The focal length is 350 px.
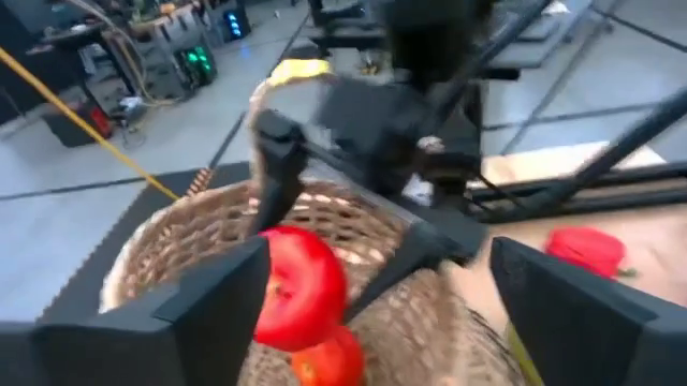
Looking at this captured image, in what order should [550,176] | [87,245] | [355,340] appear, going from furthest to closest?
[87,245], [550,176], [355,340]

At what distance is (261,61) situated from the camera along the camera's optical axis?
4.39 meters

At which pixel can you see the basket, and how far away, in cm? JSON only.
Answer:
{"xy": [184, 241], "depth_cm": 33.4}

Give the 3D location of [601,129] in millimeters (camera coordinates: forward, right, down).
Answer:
(2046, 1520, -399)

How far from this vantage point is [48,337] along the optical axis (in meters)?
0.04

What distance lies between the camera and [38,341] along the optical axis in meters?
0.04

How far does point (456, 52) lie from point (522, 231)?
1.256 feet

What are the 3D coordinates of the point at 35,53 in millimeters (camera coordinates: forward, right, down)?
(3079, -2775, -1282)

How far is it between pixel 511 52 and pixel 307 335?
0.94 meters

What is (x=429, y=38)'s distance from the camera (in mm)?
191

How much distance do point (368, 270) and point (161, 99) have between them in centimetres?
416.7

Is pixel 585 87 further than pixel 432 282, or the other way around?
pixel 585 87

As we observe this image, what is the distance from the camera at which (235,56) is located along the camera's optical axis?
189.98 inches

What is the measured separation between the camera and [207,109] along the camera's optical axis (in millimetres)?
3448

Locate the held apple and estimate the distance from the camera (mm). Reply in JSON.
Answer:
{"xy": [303, 288], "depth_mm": 198}

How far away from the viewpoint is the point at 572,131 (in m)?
2.08

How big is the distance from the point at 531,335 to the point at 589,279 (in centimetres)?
2.1

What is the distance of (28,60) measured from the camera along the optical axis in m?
3.11

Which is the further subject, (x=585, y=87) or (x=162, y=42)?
(x=162, y=42)
